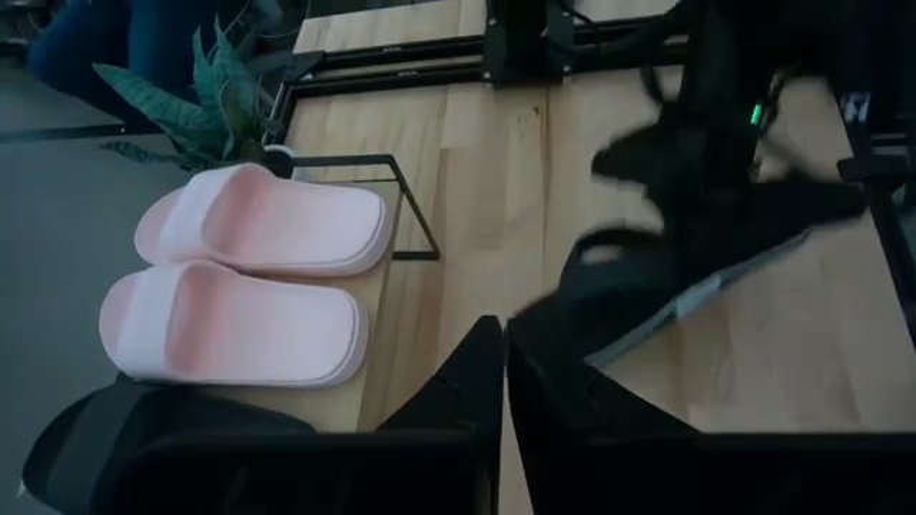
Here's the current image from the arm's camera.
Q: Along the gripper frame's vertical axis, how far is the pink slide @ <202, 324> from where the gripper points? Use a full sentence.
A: For the arm to point straight at the pink slide @ <202, 324>, its up/down shift in the gripper's frame is 11.9 cm down.
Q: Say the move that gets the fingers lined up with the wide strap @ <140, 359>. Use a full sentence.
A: To line the gripper up with the wide strap @ <140, 359>, it should move 25.4 cm to the left and 13.3 cm down.
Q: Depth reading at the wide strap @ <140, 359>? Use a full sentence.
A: Seen from the camera, the wide strap @ <140, 359> lies at a depth of 34.8 cm.
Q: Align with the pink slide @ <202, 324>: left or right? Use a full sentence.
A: Relative to my fingers, the pink slide @ <202, 324> is on my left.
